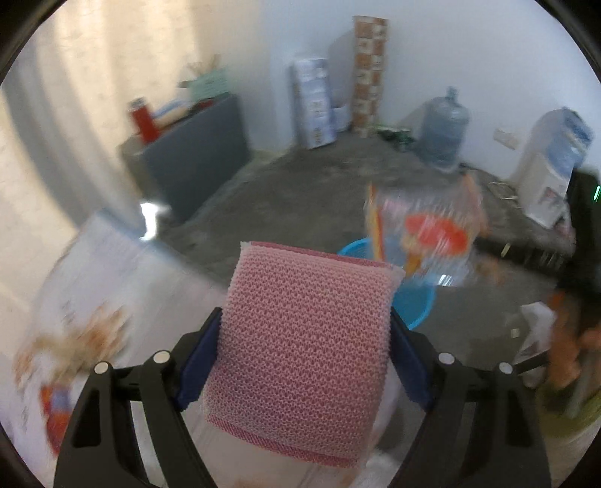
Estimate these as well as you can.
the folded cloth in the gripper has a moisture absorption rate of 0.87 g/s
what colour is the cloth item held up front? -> it's pink.
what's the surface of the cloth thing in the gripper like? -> bumpy woven texture
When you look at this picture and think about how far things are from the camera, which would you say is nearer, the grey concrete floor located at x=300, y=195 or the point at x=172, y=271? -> The point at x=172, y=271.
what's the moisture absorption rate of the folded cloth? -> 0.87 g/s
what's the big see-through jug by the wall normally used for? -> it's normally used for storing drinking water.
